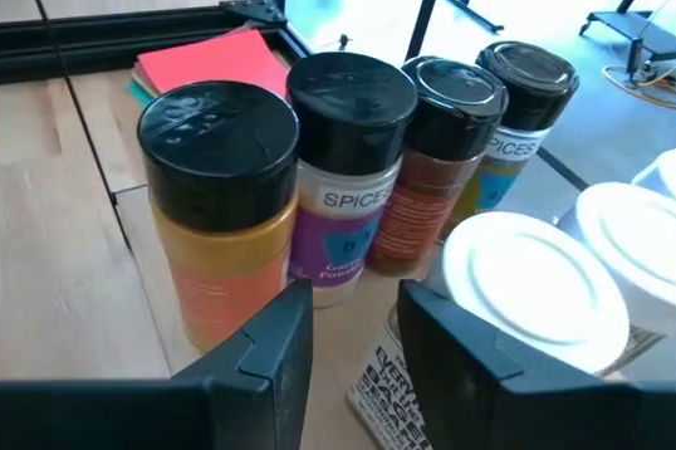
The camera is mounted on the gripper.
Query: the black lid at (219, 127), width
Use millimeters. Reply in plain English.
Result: The breadth of the black lid at (219, 127) is about 39 millimeters.
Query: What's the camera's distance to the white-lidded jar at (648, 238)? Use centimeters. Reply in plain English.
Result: From the viewpoint of this photo, the white-lidded jar at (648, 238) is 10.9 centimeters away.
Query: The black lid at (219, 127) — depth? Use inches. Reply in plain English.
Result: The black lid at (219, 127) appears at a camera distance of 4.4 inches.
